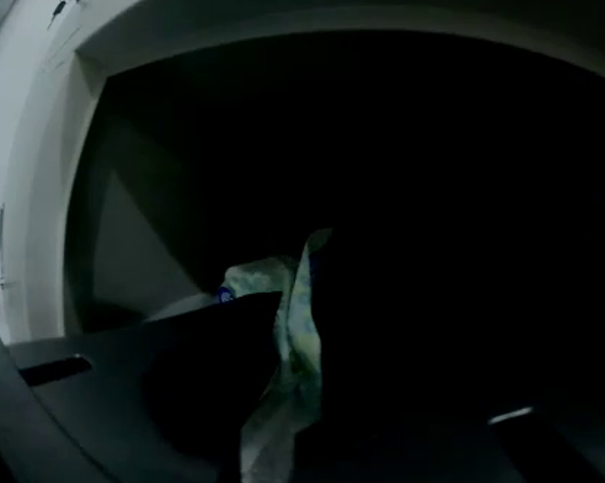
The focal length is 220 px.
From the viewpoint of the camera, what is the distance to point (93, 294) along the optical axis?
0.400ft

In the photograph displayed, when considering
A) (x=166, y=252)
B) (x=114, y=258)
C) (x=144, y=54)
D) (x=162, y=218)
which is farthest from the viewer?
(x=166, y=252)

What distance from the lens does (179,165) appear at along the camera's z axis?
0.168 meters

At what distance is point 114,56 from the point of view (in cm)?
6.1

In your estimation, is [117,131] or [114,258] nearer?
[117,131]

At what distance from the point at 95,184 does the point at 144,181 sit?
0.137 ft

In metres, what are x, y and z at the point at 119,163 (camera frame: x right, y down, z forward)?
(-0.122, -0.046, 0.112)

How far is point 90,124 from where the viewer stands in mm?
81

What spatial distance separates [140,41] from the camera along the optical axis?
5.3cm

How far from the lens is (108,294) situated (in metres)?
0.137

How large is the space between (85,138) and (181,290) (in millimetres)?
194

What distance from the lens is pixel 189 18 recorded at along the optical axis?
4.3 cm

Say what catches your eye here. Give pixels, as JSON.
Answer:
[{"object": "plastic bag", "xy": [293, 326]}]

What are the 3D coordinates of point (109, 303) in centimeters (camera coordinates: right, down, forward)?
(-14.8, 5.7, 14.0)

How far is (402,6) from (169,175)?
0.190 m

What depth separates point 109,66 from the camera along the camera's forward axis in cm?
6.7

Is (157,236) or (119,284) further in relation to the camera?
(157,236)

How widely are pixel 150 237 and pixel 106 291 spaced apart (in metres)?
0.057
